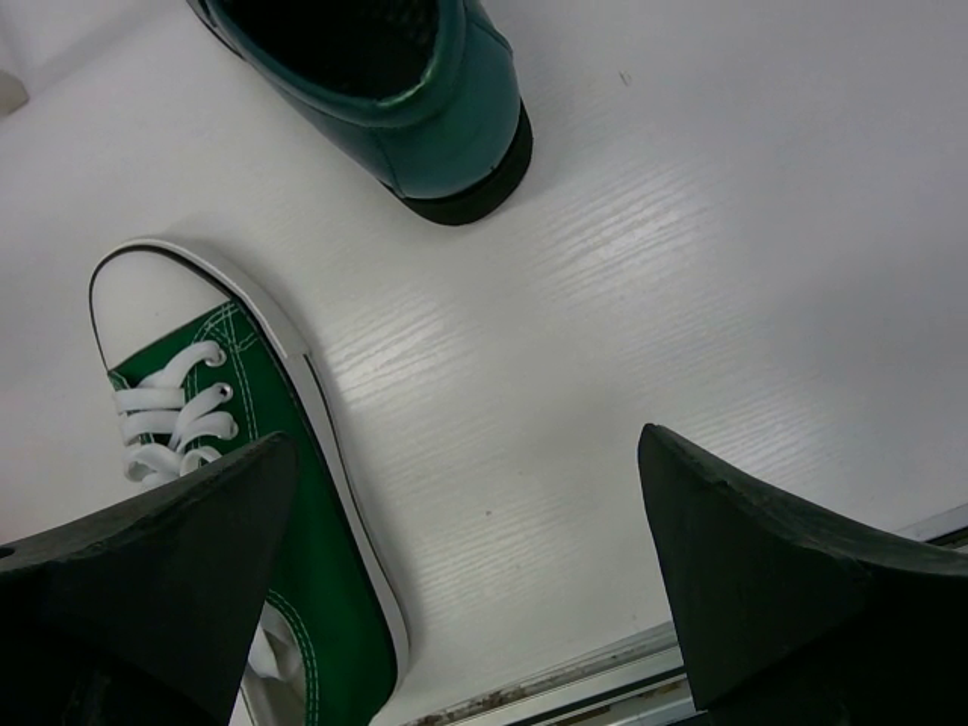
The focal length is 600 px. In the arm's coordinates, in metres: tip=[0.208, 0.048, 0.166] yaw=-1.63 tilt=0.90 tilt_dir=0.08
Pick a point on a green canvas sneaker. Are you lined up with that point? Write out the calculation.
Green canvas sneaker: at (206, 362)
Where the gripper would land if lowered straight down: (531, 411)
Error right in the image ≈ -0.142 m
Error up in the image ≈ 0.026 m
Image right, in the arm's axes = (cos(yaw), sin(yaw)) = (cos(-1.63), sin(-1.63)) = (-0.059, -0.998)
Image up, in the arm's axes = (-sin(yaw), cos(yaw)) = (0.998, -0.059)
Move = error right × image right + error up × image up = -0.142 × (-0.059, -0.998) + 0.026 × (0.998, -0.059) = (0.034, 0.140) m
Target = tip + move = (0.208, 0.048) + (0.034, 0.140) = (0.242, 0.188) m
Length of the move = √(0.034² + 0.140²) = 0.144 m
Lined up (within 0.02 m)? 0.144 ≥ 0.02, so no
